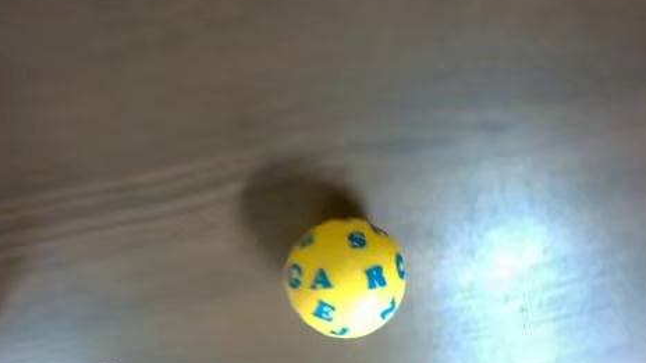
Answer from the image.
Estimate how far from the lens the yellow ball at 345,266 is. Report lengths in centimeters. 22.3 centimeters
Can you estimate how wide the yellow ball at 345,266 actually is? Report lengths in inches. 2.4 inches
